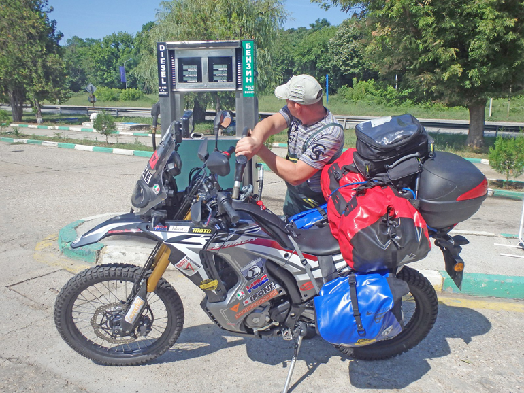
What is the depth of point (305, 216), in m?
2.971
